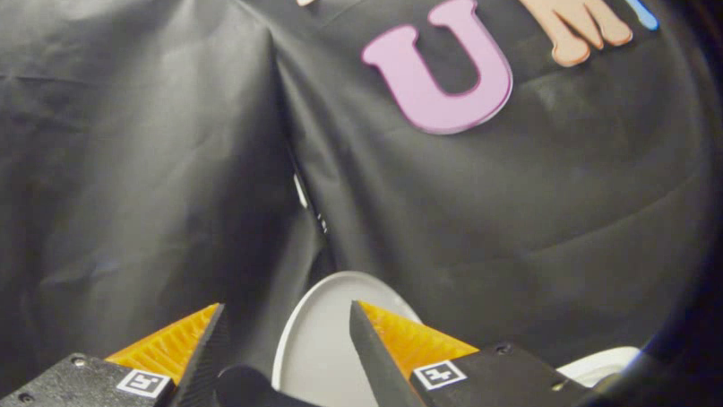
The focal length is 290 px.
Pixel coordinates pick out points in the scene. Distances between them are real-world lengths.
Q: How long would a straight line from the spot at (494, 84) to the spot at (141, 281) be?
A: 700 mm
Q: The spot at (494, 84) — depth?
A: 485 mm
Q: Which of the two, the spot at (378, 65) or the spot at (141, 281), is further from the camera?
A: The spot at (378, 65)
Q: What distance separates the spot at (56, 218) from the camera?
A: 219 mm
Q: Which is nearer to the camera, would you say: the spot at (434, 210) or the spot at (103, 205)?
A: The spot at (103, 205)
Q: At what distance from the camera does the spot at (125, 251) appear?
A: 279 mm
Q: How far from the spot at (378, 65) is the spot at (434, 210)?
A: 376 mm
